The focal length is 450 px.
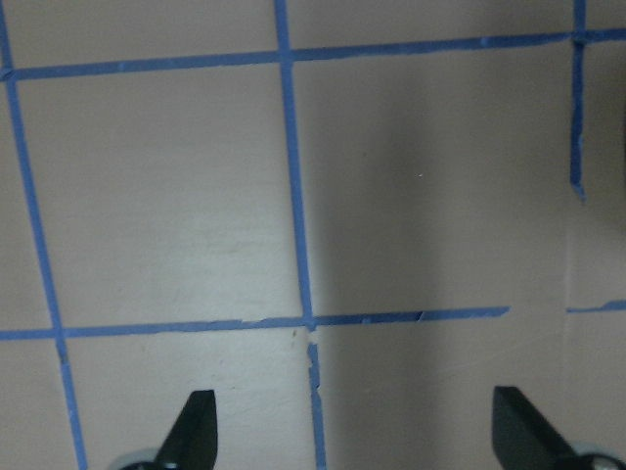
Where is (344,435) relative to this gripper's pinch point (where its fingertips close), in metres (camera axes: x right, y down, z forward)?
(0.016, 0.134, 0.278)

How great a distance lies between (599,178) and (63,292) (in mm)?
489

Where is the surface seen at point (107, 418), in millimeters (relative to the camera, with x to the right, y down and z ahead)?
(-203, 177, 440)

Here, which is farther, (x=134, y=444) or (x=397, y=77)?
(x=134, y=444)

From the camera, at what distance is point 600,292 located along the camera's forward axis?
0.409 metres

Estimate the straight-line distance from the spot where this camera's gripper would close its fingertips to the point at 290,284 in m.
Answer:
0.255

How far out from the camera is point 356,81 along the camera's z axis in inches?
14.98

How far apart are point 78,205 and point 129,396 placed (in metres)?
0.187

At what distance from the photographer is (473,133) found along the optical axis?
38.6cm

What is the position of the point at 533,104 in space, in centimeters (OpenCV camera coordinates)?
(18.3, -11.1, 38.1)

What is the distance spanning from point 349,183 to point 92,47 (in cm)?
24.5

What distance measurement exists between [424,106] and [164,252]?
0.857 feet

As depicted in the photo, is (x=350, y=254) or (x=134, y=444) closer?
(x=350, y=254)

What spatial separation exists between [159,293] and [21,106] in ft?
0.655

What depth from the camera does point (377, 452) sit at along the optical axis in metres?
0.441

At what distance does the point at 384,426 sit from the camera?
0.436 m

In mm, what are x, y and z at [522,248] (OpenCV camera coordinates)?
(184, 10, 403)

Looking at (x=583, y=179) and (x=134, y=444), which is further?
(x=134, y=444)

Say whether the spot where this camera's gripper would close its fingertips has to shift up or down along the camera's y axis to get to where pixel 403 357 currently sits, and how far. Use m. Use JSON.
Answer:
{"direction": "down", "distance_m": 0.055}

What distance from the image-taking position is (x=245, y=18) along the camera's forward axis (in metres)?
0.373

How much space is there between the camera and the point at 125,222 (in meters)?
0.405

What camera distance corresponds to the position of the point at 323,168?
0.394 meters

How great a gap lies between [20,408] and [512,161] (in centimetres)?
51.5

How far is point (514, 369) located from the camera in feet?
1.388

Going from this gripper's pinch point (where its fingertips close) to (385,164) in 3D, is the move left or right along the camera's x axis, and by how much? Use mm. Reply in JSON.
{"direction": "right", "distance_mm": 48}
